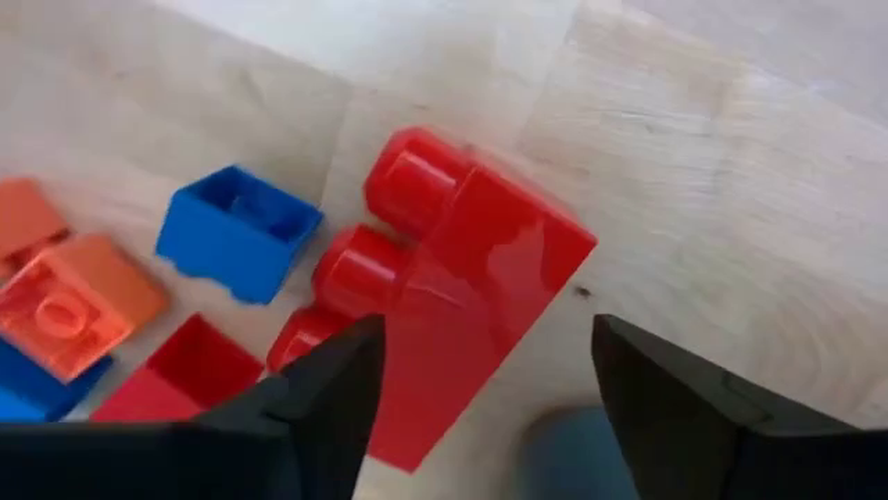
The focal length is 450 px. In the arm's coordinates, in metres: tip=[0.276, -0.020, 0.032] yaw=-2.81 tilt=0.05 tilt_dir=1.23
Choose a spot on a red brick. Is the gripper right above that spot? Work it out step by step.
Red brick: at (465, 285)
Going straight down, the gripper lands at: (487, 306)
Offset right in the picture ≈ -0.006 m
Offset up in the picture ≈ 0.006 m
Picture right, in the arm's axes = (cos(yaw), sin(yaw)) = (cos(-2.81), sin(-2.81)) = (-0.946, -0.326)
Picture up, in the arm's axes = (-sin(yaw), cos(yaw)) = (0.326, -0.946)
Move = offset right × picture right + offset up × picture up = -0.006 × (-0.946, -0.326) + 0.006 × (0.326, -0.946) = (0.008, -0.004) m
New position = tip + move = (0.276, -0.020) + (0.008, -0.004) = (0.284, -0.024) m
Length of the move = √(0.008² + (-0.004)²) = 0.009 m
Lined up (within 0.02 m)? 0.009 < 0.02, so yes
